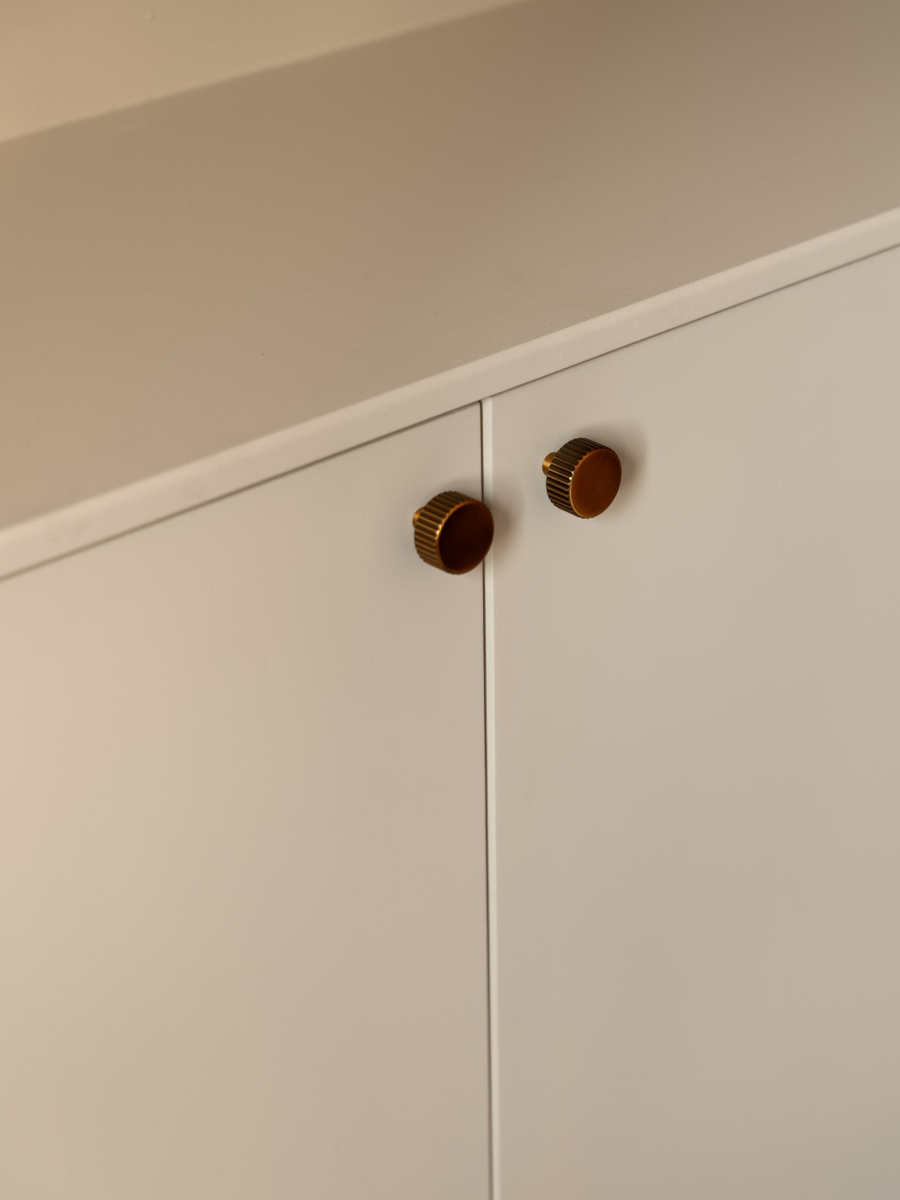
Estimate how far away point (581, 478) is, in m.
1.294
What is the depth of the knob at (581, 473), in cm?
130.8
